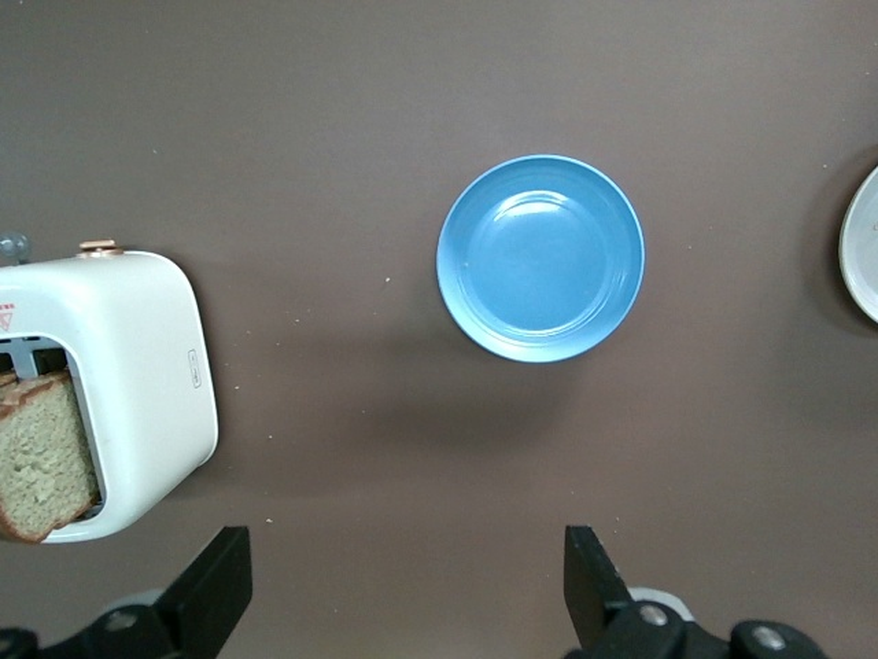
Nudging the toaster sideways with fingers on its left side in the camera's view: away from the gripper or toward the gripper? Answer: toward the gripper
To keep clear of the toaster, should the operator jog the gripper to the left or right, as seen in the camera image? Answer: right
